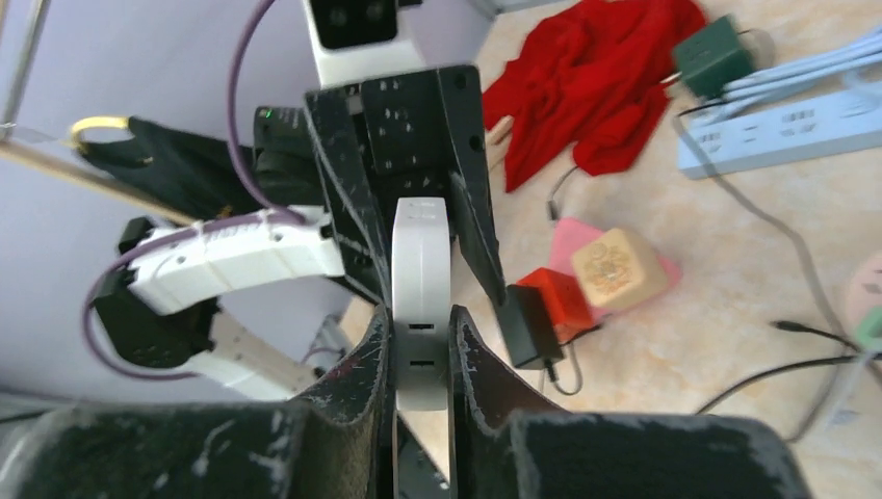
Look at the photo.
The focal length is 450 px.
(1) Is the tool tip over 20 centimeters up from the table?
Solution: Yes.
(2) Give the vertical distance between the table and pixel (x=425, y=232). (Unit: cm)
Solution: Relative to the table, the height of pixel (x=425, y=232) is 35.7 centimeters.
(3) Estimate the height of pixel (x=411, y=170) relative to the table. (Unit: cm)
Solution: Pixel (x=411, y=170) is 31.6 centimeters above the table.
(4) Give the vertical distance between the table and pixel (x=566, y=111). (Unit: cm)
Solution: Pixel (x=566, y=111) is 4.7 centimeters above the table.
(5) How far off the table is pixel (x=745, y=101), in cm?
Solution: Measured up from the table, pixel (x=745, y=101) is at 2.5 centimeters.
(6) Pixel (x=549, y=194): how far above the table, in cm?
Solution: Measured up from the table, pixel (x=549, y=194) is at 0.0 centimeters.
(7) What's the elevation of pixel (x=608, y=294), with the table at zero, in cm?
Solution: Measured up from the table, pixel (x=608, y=294) is at 8.5 centimeters.
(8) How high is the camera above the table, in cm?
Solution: The camera is 42.4 centimeters above the table.
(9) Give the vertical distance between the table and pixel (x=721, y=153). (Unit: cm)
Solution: Pixel (x=721, y=153) is 2.7 centimeters above the table.
